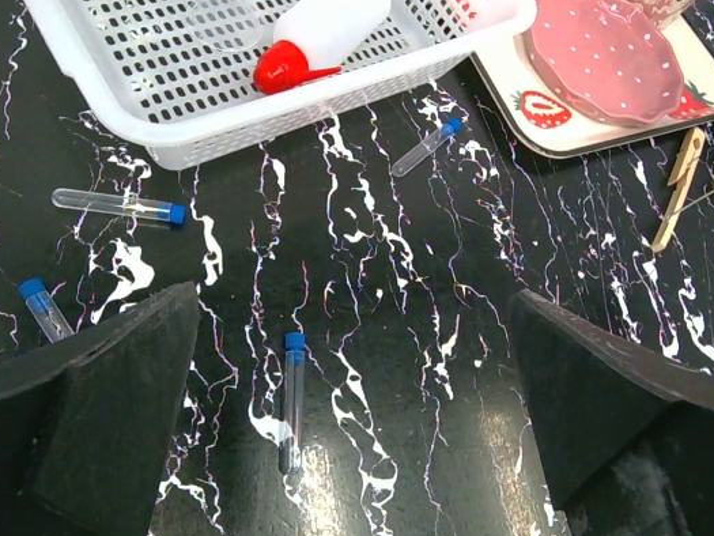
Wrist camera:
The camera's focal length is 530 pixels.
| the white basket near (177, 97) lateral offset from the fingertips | 142 mm to the left |
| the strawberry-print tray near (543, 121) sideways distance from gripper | 177 mm to the right |
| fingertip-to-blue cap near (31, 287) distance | 263 mm |
